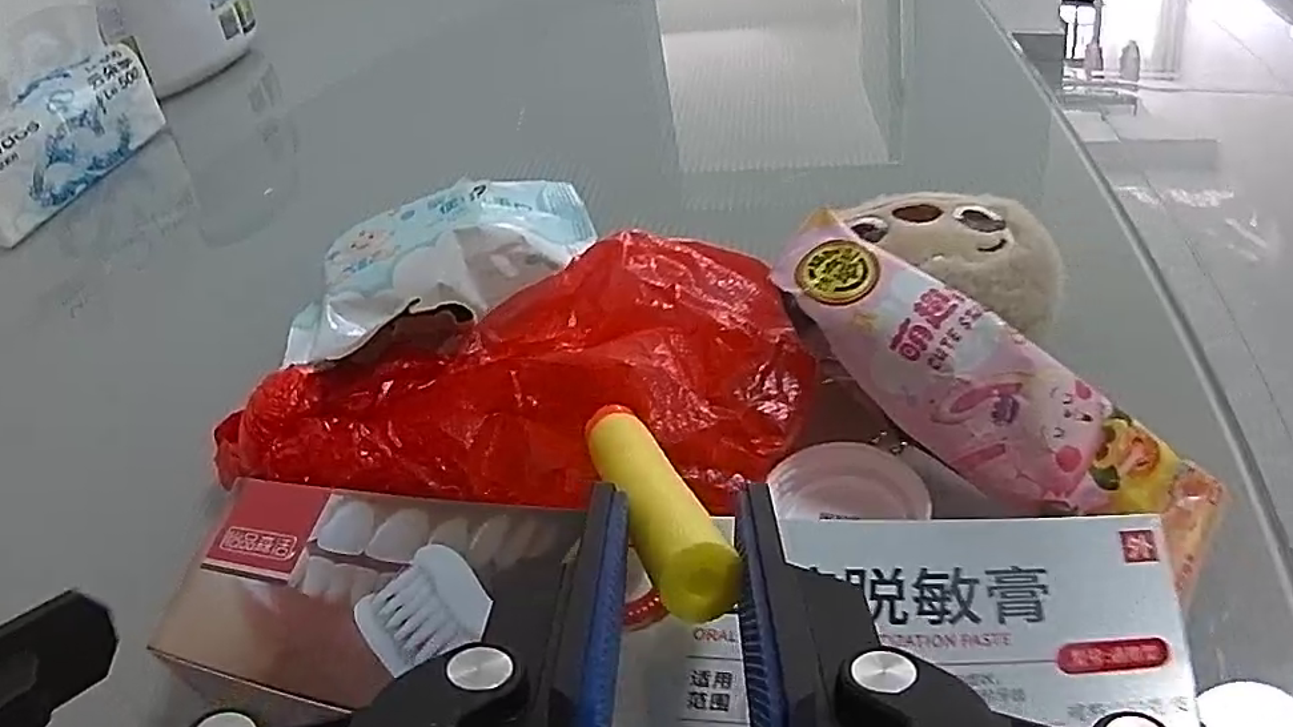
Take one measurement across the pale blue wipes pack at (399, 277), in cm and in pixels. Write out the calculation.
True size ≈ 10.9 cm
Opposite edges: (294, 320), (582, 203)
Apparent size = √((582 - 294)² + (320 - 203)²) = 311 px
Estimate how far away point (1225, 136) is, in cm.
169.6
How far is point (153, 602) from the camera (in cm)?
19.6
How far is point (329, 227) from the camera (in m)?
0.350
